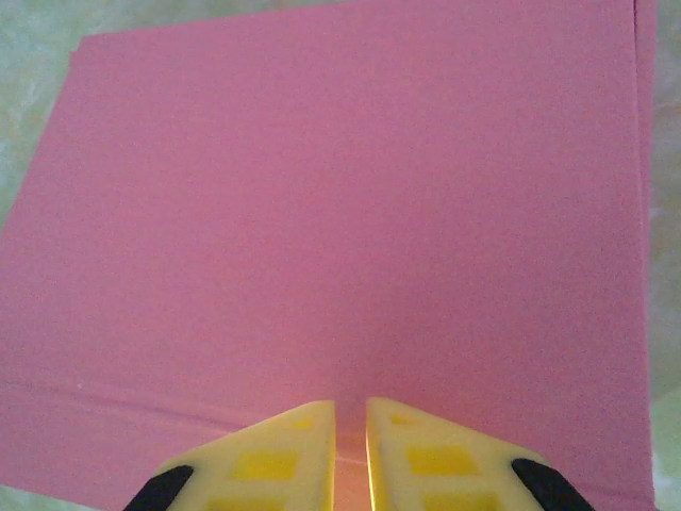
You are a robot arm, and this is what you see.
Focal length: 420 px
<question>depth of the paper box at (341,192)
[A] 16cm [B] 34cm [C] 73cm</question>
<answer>[A] 16cm</answer>
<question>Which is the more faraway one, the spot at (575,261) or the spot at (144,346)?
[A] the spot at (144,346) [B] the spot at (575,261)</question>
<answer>[A] the spot at (144,346)</answer>
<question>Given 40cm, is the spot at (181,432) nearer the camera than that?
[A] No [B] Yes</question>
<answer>[B] Yes</answer>
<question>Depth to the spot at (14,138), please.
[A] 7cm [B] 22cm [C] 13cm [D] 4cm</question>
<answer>[B] 22cm</answer>
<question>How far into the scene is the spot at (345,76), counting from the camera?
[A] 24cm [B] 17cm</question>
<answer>[B] 17cm</answer>
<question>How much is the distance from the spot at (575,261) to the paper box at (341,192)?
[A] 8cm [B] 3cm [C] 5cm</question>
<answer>[A] 8cm</answer>
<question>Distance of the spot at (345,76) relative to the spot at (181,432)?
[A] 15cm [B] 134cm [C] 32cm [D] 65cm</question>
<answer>[A] 15cm</answer>
